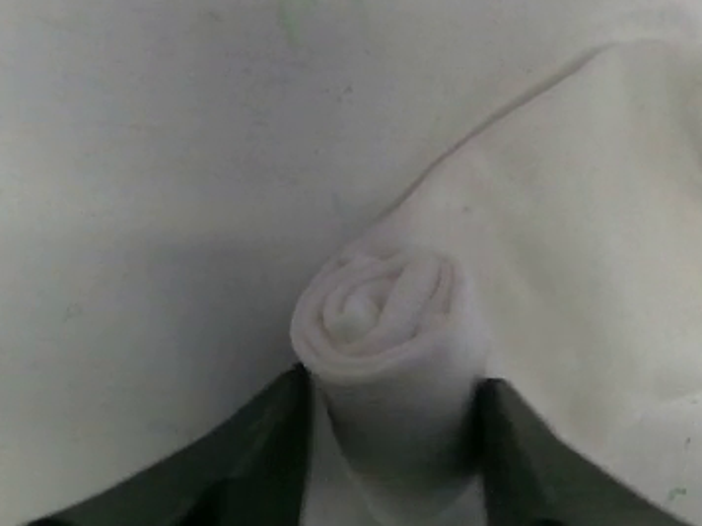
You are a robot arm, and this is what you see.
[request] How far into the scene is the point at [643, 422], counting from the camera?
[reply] approx. 0.201 metres
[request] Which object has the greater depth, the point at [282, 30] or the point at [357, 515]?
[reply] the point at [357, 515]
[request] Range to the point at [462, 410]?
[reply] approx. 0.142 metres
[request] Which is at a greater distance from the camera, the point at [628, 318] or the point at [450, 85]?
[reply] the point at [628, 318]
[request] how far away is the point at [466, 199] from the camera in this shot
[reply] approx. 0.158 metres
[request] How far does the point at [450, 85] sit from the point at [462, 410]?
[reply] approx. 0.063 metres
